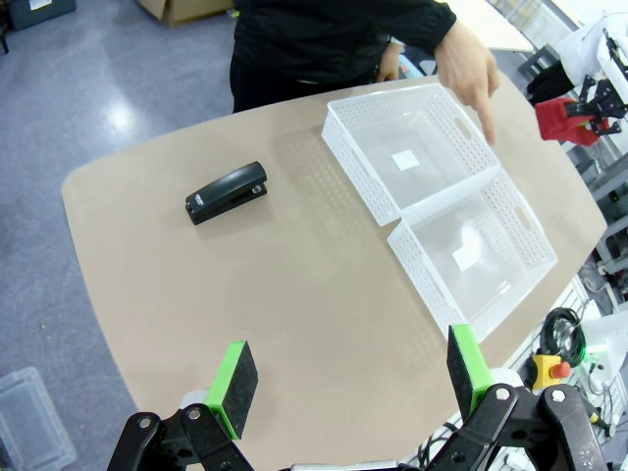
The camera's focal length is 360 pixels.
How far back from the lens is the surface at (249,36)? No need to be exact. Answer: Close to 65 centimeters.
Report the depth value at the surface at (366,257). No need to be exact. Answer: I'd estimate 54 centimeters.
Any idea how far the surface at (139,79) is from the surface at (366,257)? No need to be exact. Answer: Estimated: 174 centimeters.
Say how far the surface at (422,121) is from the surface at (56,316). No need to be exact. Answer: My estimate is 140 centimeters.
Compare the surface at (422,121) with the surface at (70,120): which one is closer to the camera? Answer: It looks like the surface at (422,121) is nearer.
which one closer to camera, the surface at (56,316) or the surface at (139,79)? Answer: The surface at (56,316) is the nearer one.
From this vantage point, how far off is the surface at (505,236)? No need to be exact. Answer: The depth is 64 centimeters.
